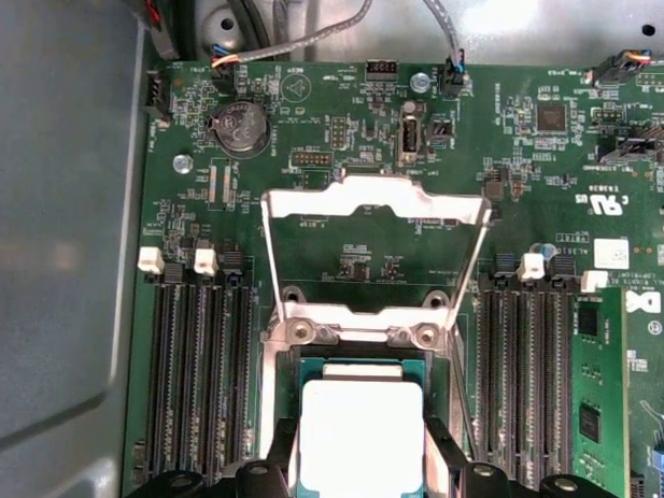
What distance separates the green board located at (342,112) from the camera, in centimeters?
17.2

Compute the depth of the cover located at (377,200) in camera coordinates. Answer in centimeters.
11.3

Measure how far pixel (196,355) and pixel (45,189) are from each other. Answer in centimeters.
7.7

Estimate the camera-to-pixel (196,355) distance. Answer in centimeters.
16.2

